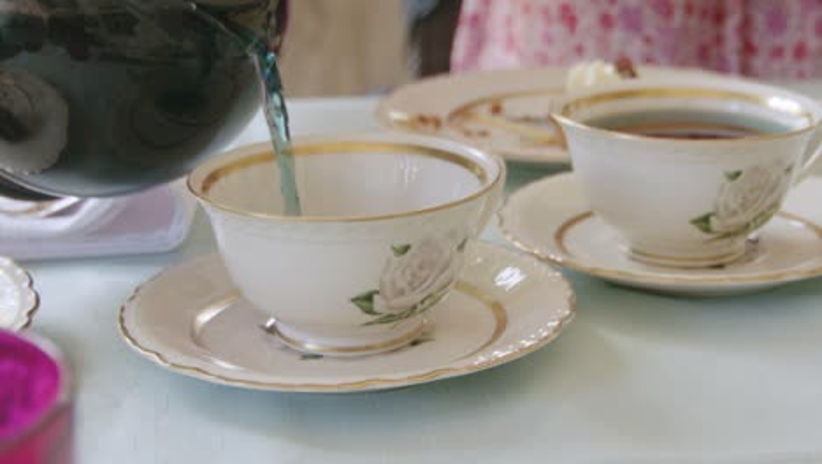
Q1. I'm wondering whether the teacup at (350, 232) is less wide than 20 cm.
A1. yes

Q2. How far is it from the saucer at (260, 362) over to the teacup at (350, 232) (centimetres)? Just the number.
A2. 5.3

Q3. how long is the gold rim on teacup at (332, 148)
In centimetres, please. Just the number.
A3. 10.4

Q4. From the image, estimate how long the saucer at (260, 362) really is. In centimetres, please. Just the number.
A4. 14.4

